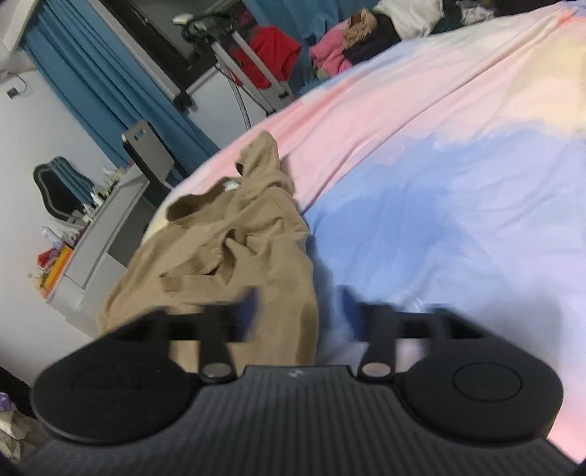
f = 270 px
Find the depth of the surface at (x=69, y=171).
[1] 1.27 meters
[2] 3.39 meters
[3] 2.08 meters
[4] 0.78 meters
[1]
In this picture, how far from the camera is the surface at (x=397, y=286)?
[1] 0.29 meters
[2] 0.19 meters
[2]
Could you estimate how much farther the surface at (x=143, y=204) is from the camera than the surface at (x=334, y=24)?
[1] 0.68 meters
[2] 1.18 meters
[1]
